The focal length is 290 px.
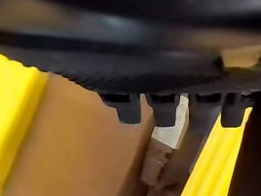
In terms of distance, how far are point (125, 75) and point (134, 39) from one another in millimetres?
21

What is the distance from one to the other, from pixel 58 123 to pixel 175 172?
10.97 inches

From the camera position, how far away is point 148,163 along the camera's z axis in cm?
57.1

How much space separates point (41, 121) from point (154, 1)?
67.6 cm

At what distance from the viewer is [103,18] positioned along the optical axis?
0.168ft

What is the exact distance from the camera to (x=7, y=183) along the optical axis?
27.50 inches

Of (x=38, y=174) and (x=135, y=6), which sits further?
(x=38, y=174)

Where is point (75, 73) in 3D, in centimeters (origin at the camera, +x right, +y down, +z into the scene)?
(-1.3, -0.5, 7.5)

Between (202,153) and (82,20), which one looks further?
(202,153)

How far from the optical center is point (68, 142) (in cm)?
64.2

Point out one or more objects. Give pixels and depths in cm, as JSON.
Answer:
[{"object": "plain brown cardboard carton", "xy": [86, 180], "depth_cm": 59.9}]

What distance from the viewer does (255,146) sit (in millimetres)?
56

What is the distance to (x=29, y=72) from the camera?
0.69m

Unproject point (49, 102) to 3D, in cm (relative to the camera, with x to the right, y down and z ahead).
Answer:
(-17.7, 1.5, 69.3)

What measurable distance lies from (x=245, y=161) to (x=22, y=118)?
693mm

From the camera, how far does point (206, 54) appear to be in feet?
0.18

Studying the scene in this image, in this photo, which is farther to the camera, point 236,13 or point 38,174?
point 38,174

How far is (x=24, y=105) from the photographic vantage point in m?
0.70
